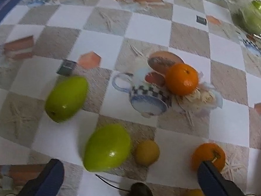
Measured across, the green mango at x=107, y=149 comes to 4.6 cm.
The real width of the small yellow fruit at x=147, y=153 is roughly 2.8 cm.
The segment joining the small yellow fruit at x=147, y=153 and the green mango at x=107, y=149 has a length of 3.9 cm.
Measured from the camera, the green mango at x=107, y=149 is 15.6 cm away.
